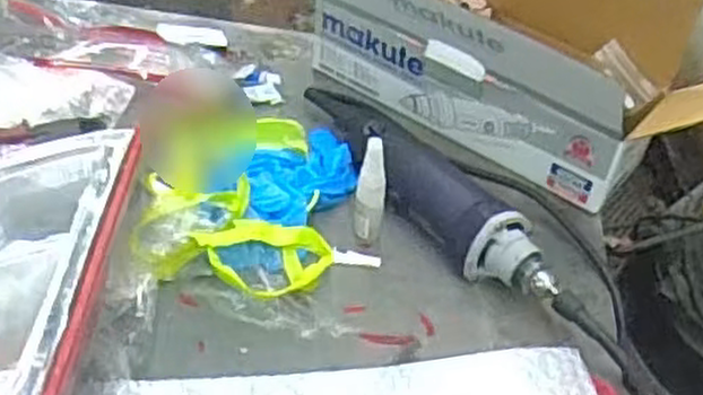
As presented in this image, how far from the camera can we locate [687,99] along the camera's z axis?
69.2cm

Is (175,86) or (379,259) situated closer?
(379,259)

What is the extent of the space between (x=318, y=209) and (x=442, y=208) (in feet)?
0.333

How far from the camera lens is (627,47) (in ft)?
2.472

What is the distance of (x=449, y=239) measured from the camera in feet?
2.271

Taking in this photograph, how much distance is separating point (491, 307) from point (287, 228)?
167 mm

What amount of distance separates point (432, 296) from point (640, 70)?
0.279 meters

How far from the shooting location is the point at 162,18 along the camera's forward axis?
931mm

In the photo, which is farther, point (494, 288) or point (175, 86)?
point (175, 86)

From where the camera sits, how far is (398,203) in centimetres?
71.5

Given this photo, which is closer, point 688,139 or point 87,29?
point 87,29

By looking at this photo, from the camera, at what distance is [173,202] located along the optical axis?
657 millimetres

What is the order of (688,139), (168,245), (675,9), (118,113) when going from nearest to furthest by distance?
(168,245)
(675,9)
(118,113)
(688,139)

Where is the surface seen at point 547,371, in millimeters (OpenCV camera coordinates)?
(133, 118, 586)

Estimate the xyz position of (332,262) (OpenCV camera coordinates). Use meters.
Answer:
(-0.014, 0.050, 0.670)

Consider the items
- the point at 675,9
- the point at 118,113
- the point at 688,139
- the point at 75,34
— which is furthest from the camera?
the point at 688,139

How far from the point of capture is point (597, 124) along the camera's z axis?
0.680 meters

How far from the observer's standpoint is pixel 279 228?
67.2 cm

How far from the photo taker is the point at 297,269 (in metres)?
0.664

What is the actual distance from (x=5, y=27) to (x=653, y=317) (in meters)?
0.682

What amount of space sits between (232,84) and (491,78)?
0.248 m

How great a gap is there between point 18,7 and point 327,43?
332mm

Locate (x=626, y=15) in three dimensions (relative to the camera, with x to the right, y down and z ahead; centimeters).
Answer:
(23.5, -15.6, 74.1)
